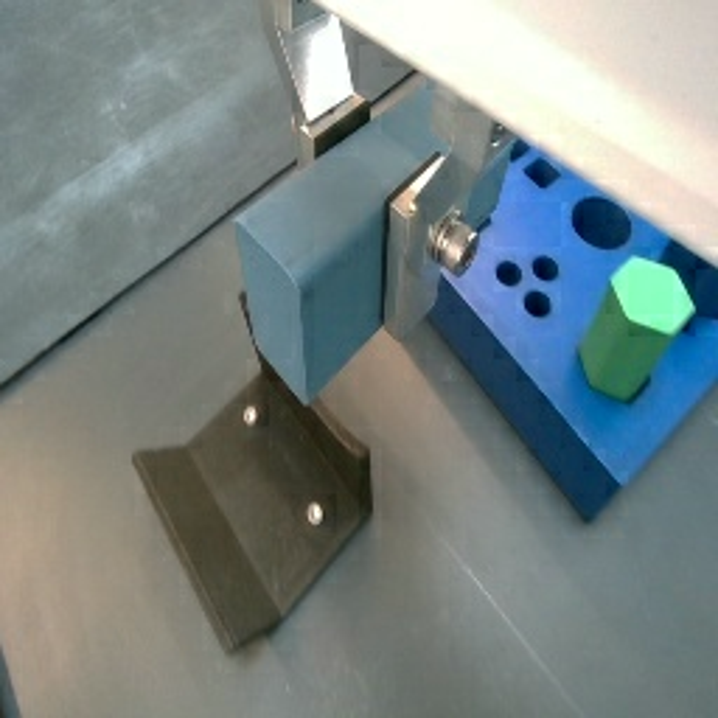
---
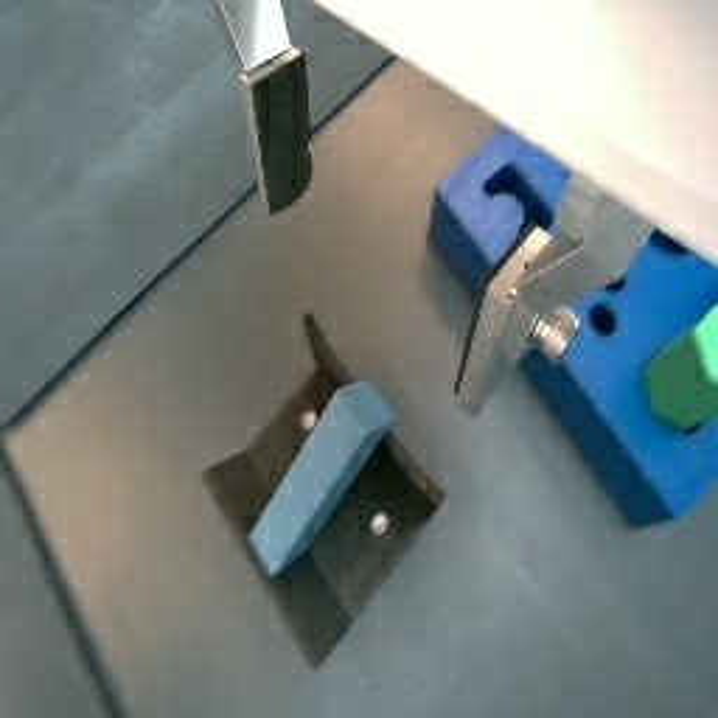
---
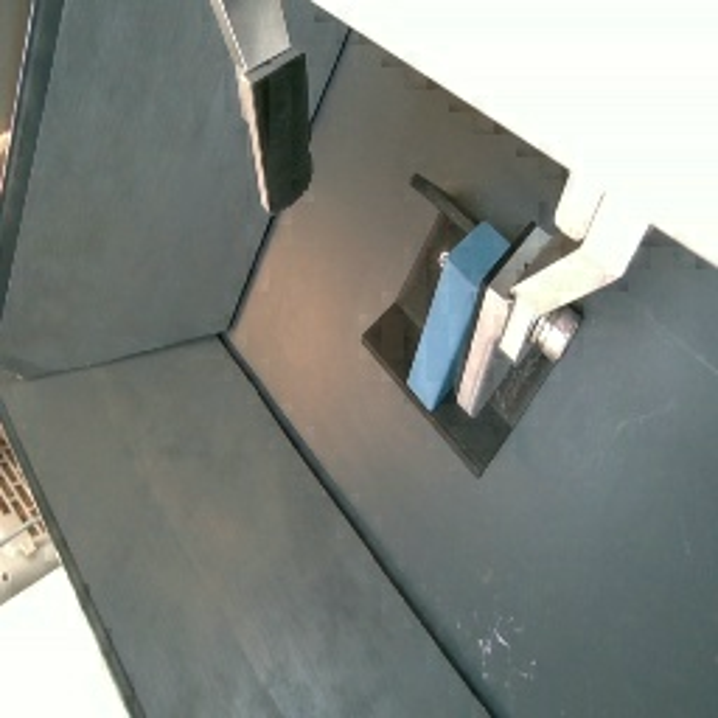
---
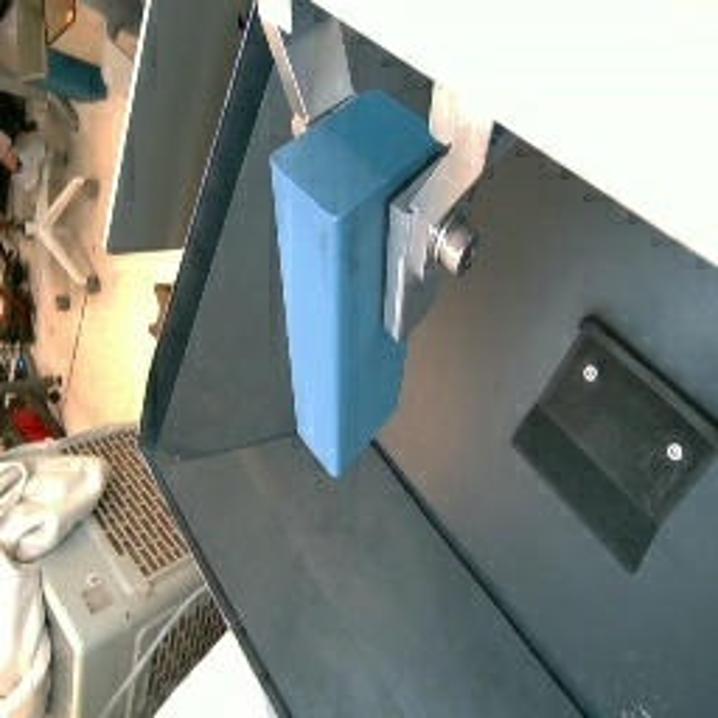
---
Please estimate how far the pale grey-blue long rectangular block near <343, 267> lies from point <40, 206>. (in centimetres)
Roughly 281.1cm.

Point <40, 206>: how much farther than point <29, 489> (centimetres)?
Roughly 142.2cm.

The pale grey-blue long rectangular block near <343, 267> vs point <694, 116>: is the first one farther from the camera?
Yes.

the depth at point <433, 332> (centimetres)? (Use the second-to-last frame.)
Roughly 28.2cm.

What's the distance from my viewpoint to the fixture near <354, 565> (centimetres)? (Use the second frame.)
Roughly 30.1cm.

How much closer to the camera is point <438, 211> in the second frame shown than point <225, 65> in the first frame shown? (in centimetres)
7.8cm.

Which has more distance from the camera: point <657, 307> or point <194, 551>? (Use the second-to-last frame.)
Point <194, 551>.

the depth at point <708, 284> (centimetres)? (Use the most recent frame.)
Roughly 33.3cm.

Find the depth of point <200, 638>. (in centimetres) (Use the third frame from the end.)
Roughly 30.0cm.

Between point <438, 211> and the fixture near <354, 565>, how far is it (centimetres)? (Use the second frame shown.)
Roughly 20.9cm.

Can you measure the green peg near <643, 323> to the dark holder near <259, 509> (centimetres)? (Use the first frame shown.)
Roughly 24.2cm.

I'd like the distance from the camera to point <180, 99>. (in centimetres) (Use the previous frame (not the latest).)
Roughly 37.7cm.

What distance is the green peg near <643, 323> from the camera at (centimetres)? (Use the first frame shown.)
Roughly 22.5cm.

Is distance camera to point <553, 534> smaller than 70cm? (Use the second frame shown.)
Yes.

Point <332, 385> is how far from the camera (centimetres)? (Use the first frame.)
Roughly 33.9cm.

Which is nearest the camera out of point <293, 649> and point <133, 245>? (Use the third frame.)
Point <293, 649>.

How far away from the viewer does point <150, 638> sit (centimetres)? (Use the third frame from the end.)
Roughly 30.2cm.

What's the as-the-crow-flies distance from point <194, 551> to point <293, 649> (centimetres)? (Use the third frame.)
Roughly 10.9cm.

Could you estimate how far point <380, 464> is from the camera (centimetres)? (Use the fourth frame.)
Roughly 50.2cm.

